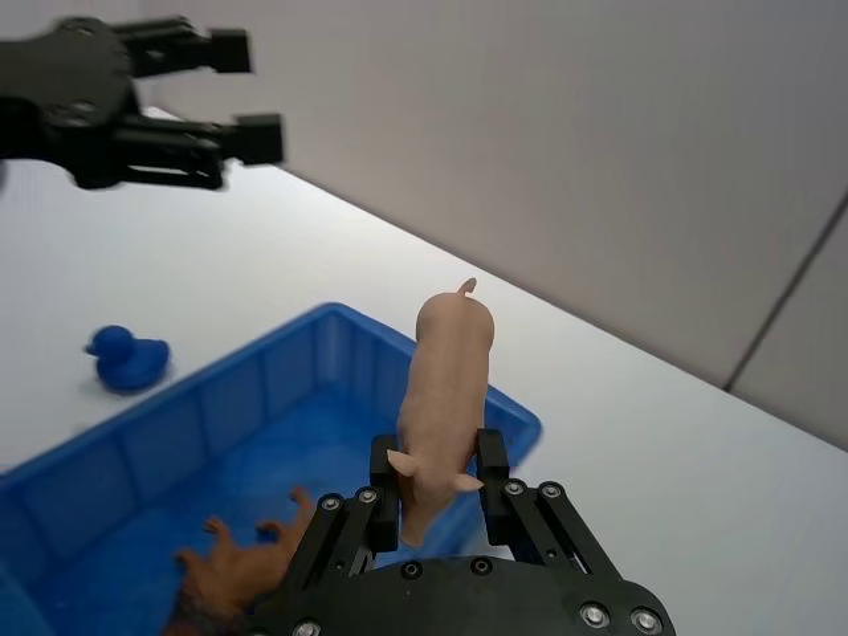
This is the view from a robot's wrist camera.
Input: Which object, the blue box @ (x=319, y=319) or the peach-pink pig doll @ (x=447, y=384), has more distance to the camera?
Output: blue box
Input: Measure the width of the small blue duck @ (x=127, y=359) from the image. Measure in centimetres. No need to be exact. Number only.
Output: 6
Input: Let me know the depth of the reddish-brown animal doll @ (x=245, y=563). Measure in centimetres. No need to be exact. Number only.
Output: 25
